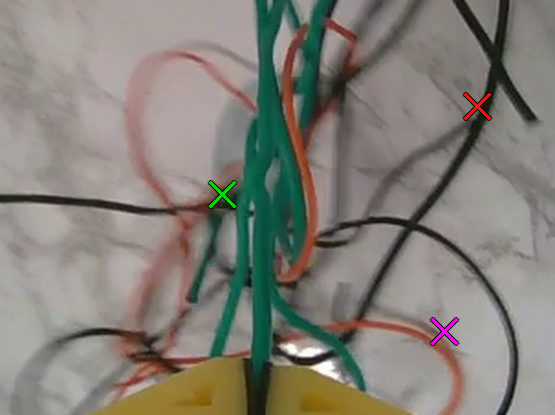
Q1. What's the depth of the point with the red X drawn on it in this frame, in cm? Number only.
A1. 20.5

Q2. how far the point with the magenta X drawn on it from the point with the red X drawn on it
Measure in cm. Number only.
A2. 6.3

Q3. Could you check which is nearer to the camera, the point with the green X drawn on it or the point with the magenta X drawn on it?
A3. point with the magenta X drawn on it

